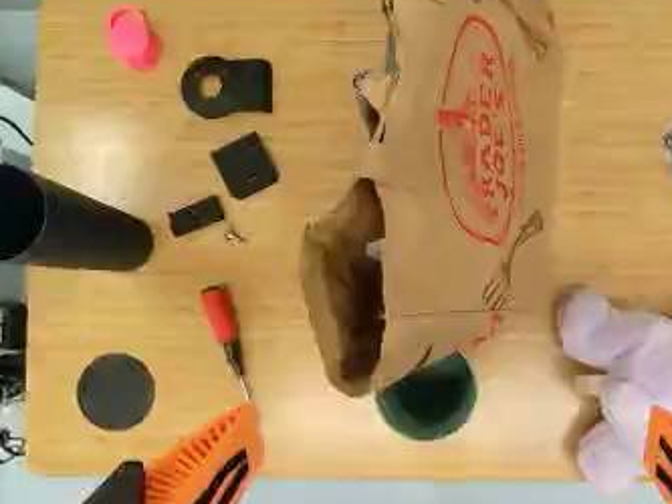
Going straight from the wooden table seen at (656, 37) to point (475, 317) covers 0.470 metres.
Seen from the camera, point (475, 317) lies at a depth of 0.334 metres.
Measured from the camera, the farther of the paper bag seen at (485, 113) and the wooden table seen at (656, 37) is the wooden table.
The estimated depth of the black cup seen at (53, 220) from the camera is 0.499 metres.
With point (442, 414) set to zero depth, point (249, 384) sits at 0.199 metres.
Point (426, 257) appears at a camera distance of 0.307 metres.
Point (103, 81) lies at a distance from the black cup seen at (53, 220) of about 0.266 metres.
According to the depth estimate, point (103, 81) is 0.695 metres from the camera.
